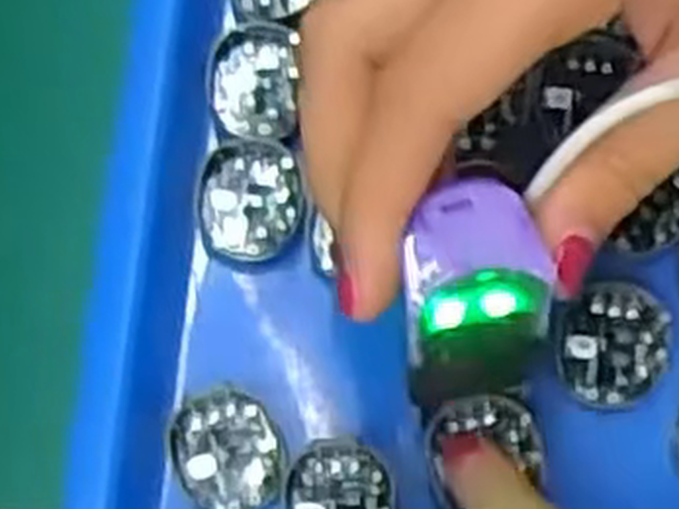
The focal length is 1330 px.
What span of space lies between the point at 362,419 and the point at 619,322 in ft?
0.206

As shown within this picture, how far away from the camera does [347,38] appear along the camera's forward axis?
0.237 m

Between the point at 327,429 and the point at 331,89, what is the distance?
9.2 cm

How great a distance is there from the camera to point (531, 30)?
0.731ft

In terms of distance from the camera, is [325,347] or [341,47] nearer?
[341,47]

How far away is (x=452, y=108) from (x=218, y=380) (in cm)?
10.2

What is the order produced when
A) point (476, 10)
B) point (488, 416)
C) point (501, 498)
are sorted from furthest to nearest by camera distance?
point (488, 416)
point (501, 498)
point (476, 10)

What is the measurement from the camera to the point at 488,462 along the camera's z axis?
27.9 centimetres

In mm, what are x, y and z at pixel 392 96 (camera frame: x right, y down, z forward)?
(9, -27, 227)

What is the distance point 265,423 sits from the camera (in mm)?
297

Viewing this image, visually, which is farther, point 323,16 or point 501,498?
point 501,498

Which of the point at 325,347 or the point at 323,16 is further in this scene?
the point at 325,347

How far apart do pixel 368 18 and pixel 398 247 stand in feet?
0.135

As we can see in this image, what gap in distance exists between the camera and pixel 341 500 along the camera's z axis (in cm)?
29.3

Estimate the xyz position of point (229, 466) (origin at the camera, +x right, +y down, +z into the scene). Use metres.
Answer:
(-0.024, 0.047, 0.294)

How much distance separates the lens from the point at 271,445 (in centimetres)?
29.6

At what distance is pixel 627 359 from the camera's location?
0.301m

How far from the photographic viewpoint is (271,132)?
12.44 inches

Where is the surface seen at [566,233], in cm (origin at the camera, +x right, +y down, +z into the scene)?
(4.1, -0.4, 24.2)

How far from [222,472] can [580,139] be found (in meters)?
0.114

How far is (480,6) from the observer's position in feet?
0.730

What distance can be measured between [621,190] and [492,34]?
0.042 metres

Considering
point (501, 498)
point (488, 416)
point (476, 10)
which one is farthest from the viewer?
point (488, 416)
